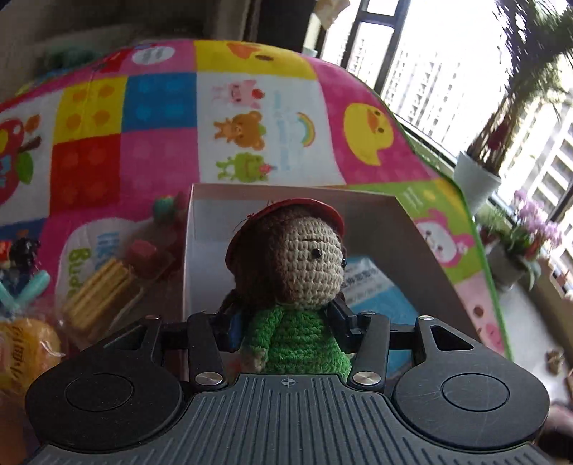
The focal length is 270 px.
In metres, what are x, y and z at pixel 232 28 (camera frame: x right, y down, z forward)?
(-0.145, -0.549, 0.540)

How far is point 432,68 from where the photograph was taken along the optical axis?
1713 mm

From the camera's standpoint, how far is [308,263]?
117 mm

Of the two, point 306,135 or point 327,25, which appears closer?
point 306,135

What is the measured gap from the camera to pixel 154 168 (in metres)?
0.283

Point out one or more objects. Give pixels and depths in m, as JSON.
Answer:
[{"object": "crocheted doll", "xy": [287, 283], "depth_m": 0.113}]

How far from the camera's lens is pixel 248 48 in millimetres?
381

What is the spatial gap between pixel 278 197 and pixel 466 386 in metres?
0.200

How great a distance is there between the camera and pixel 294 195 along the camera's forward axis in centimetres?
23.2

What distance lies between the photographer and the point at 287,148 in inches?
14.07

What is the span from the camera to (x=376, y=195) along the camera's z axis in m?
0.250

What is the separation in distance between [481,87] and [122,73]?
2218 millimetres

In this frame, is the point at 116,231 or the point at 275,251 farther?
the point at 116,231

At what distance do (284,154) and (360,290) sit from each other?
0.761ft

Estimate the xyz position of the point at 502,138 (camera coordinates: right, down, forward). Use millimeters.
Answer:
(1162, -526, 1026)

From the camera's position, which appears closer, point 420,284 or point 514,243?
point 420,284

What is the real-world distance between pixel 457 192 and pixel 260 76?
404mm

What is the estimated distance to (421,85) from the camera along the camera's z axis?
1.884m
